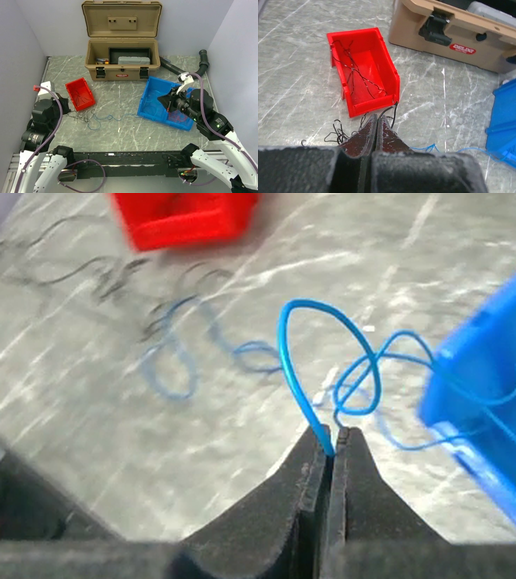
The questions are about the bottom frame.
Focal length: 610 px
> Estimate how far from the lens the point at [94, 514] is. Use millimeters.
About 572 mm.
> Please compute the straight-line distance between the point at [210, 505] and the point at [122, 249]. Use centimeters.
About 30.6 cm.
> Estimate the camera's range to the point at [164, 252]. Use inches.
About 25.2 in.
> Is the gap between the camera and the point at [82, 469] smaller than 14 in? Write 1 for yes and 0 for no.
0
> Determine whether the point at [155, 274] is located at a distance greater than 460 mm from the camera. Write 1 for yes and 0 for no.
1
